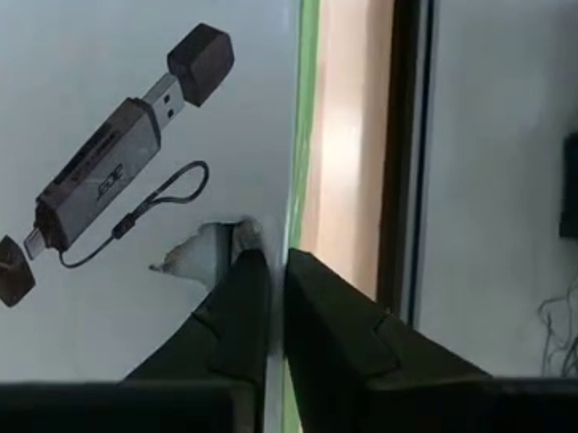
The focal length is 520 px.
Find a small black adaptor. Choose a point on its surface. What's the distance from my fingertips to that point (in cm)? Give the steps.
Where the fingertips would meet: at (284, 277), depth ~ 10.9 cm
Small black adaptor: at (199, 59), depth ~ 11.0 cm
Ahead = object depth - fingertip depth = 11.0 - 10.9 = 0.1 cm
Right of the fingertips ~ -1.8 cm
Down from the fingertips ~ -4.6 cm
Distance = sqrt(ahead**2 + right**2 + down**2) = sqrt(0.1**2 + (-1.8)**2 + (-4.6)**2) = 4.9 cm
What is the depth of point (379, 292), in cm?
33.0
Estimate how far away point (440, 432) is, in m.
0.04
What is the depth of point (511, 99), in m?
1.83
